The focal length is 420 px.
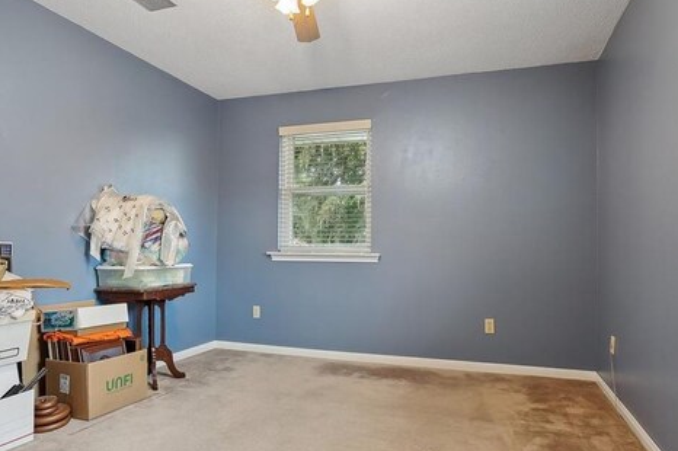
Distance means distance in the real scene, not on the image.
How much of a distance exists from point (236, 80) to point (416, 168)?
1740mm

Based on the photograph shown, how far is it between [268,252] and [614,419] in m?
2.94

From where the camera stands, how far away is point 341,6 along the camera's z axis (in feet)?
8.49

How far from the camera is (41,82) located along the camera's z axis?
264 cm

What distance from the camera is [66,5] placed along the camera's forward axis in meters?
2.66

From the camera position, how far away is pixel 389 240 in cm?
366

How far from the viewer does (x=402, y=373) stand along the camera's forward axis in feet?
10.7

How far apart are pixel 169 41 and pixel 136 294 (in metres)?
1.77

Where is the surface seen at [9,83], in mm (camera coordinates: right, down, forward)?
(-1845, -787, 2470)

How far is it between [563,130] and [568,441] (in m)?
2.27

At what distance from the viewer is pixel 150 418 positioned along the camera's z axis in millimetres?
2356

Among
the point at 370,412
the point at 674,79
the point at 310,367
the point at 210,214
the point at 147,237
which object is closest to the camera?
the point at 674,79

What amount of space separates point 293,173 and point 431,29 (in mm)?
1779

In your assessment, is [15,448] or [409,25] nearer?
[15,448]

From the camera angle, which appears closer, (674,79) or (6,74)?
(674,79)

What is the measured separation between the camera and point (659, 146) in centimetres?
197

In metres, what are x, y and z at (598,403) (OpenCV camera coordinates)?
(1.64, 1.13, 2.57)

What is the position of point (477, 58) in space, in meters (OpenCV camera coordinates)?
(1.05, -1.25, 3.27)

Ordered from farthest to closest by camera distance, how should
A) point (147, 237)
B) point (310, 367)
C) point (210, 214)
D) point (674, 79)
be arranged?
point (210, 214) → point (310, 367) → point (147, 237) → point (674, 79)

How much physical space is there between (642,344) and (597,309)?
3.36ft

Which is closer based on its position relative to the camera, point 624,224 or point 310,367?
point 624,224

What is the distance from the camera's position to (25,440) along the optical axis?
2015mm

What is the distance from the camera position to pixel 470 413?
242 centimetres
